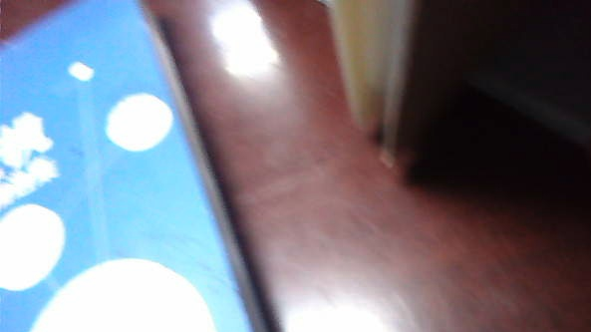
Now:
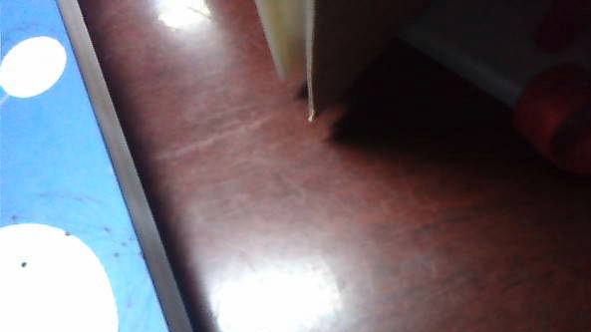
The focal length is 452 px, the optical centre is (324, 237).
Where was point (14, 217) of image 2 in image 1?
[116, 254]
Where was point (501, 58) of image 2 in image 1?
[574, 103]
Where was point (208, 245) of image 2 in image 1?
[288, 281]
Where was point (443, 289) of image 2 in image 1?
[524, 329]
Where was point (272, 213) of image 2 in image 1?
[348, 251]
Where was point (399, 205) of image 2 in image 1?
[474, 245]
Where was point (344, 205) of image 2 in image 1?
[419, 244]
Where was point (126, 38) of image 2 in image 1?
[209, 90]
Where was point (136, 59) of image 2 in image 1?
[219, 109]
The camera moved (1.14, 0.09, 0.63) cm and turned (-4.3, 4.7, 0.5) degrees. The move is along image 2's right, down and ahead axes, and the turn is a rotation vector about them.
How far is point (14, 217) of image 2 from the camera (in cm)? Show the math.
Same point in image 1: (116, 254)
Lens distortion: small
With the camera's turn undone = (116, 254) rotated by (4.3, -4.7, -0.5) degrees = (69, 222)
Disparity in x = 69 − 14 = 55 px
Pixels from centre = 69 − 324 = -255 px
Depth = (focal length × move right − pixels from centre × move ahead) ÷ disparity = (452 × 1.14 − (-255) × 0.63) ÷ 55 = (515.28 − (-160.65)) ÷ 55 = 675.93 ÷ 55 = 12.3 cm
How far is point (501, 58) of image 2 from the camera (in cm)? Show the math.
Same point in image 1: (574, 103)
Lens distortion: small
With the camera's turn undone = (574, 103) rotated by (4.3, -4.7, -0.5) degrees = (532, 70)
Disparity in x = 532 − 501 = 31 px
Pixels from centre = 532 − 324 = 208 px
Depth = (focal length × move right − pixels from centre × move ahead) ÷ disparity = (452 × 1.14 − 208 × 0.63) ÷ 31 = (515.28 − 131.04) ÷ 31 = 384.24 ÷ 31 = 12.4 cm
